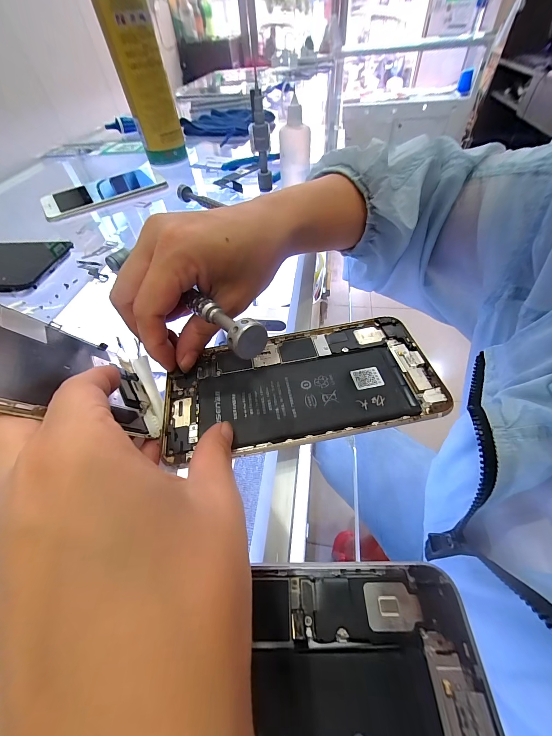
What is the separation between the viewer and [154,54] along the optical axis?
1.189ft

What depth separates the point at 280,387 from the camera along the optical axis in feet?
0.54

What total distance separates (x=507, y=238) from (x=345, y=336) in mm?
158

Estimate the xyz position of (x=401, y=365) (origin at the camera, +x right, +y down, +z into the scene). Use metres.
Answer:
(0.077, -0.002, 0.170)

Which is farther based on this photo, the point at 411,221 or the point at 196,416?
the point at 411,221

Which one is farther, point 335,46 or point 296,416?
point 335,46

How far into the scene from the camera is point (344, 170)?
8.89 inches

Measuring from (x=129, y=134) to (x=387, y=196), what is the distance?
667 millimetres

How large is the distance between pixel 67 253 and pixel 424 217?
34.9cm

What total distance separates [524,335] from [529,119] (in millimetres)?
2275

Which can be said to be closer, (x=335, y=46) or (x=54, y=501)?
(x=54, y=501)

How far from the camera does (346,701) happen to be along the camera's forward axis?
0.09 meters

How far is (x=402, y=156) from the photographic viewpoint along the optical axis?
0.24m

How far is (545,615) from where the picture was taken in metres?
0.12

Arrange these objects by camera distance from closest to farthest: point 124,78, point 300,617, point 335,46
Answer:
1. point 300,617
2. point 124,78
3. point 335,46

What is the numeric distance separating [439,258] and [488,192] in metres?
0.06

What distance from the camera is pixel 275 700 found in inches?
3.57

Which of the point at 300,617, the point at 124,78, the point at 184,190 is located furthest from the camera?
the point at 124,78

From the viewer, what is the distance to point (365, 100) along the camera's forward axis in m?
1.98

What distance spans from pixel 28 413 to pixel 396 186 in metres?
0.28

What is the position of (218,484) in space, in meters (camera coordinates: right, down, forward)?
(-0.020, 0.040, 0.097)

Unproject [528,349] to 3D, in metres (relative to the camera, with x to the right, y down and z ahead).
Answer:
(0.170, -0.012, 0.188)

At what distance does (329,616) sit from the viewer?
0.10 metres
